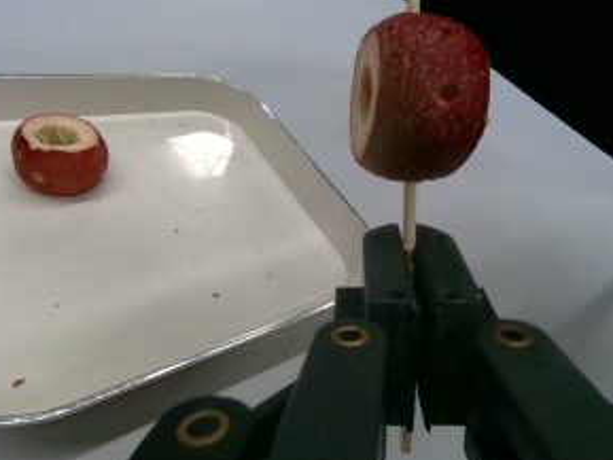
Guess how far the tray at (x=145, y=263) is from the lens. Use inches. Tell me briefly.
The depth of the tray at (x=145, y=263) is 6.8 in.
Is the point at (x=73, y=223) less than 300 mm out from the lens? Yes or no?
yes
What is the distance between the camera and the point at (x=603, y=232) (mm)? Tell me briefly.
Measured from the camera, the point at (x=603, y=232) is 293 mm away.
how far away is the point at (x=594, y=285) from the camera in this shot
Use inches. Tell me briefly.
The distance between the lens and the point at (x=594, y=285) is 9.7 in.
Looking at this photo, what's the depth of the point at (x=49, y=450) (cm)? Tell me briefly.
The point at (x=49, y=450) lies at roughly 12.7 cm from the camera.
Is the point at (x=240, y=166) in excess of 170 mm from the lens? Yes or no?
yes
